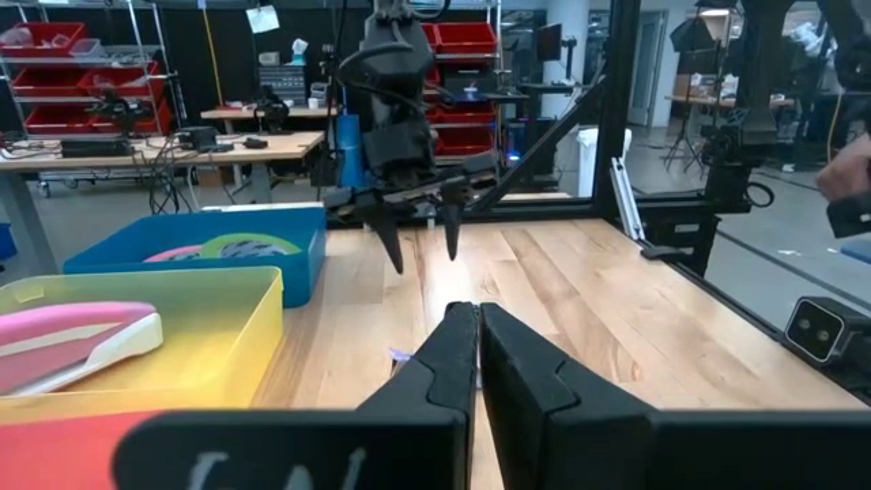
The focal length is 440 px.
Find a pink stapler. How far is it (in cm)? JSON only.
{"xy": [71, 339], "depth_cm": 36.1}
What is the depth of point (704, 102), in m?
4.25
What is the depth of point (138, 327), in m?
0.40
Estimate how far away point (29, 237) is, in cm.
220.9
